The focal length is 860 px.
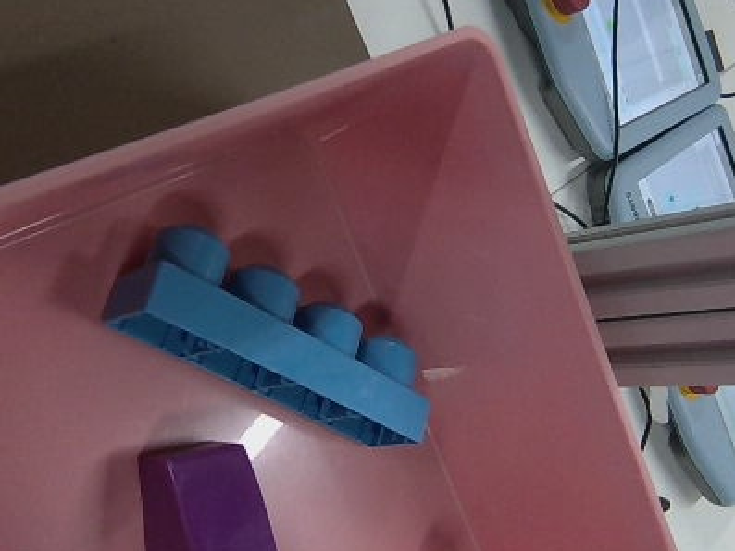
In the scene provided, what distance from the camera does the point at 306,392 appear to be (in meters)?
0.36

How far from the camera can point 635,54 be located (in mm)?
649

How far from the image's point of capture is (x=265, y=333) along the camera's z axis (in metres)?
0.33

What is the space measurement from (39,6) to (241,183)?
10.2 cm

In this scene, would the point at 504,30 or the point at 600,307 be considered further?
the point at 504,30

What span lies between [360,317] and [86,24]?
166 mm

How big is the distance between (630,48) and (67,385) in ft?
1.64

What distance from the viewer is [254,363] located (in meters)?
0.35

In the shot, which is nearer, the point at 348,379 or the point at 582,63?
the point at 348,379

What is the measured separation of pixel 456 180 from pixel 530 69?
31.1 centimetres

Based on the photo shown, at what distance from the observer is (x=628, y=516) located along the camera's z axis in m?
0.36

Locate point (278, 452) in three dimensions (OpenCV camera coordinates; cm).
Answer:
(-3.7, 7.3, 35.8)

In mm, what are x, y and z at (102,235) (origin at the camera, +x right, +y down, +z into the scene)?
(-100, -15, 327)

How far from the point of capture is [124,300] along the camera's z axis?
31.4cm

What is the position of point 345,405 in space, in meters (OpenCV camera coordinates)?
(-0.009, 0.053, 0.353)

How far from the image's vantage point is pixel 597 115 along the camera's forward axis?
0.62 m

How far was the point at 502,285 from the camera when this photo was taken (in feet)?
1.18

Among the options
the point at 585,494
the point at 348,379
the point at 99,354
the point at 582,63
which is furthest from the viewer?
the point at 582,63

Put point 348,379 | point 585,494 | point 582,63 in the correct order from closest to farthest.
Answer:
point 348,379 < point 585,494 < point 582,63

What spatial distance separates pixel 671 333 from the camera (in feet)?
1.14

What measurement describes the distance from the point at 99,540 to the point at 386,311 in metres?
0.16

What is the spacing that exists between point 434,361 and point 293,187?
0.11 meters

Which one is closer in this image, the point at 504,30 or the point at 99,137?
the point at 99,137
